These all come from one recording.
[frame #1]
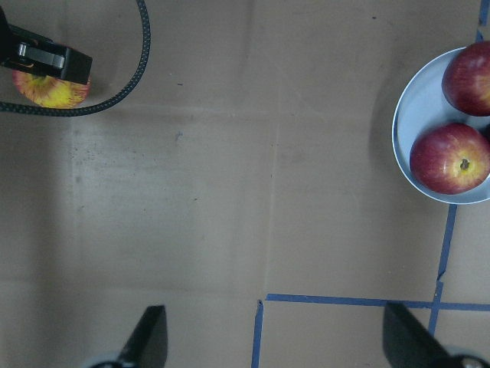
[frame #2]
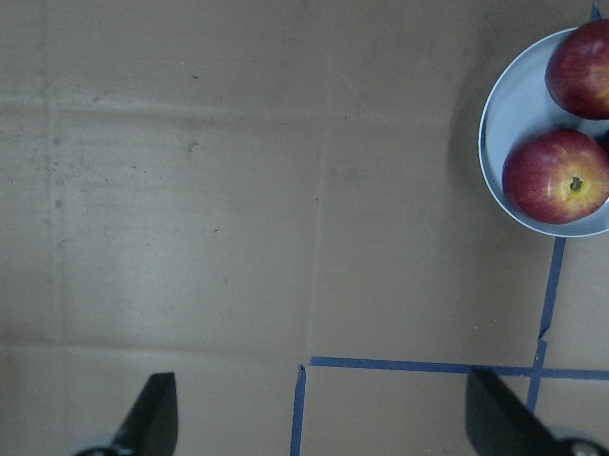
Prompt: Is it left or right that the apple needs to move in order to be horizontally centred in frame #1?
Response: left

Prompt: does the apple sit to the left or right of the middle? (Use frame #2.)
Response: right

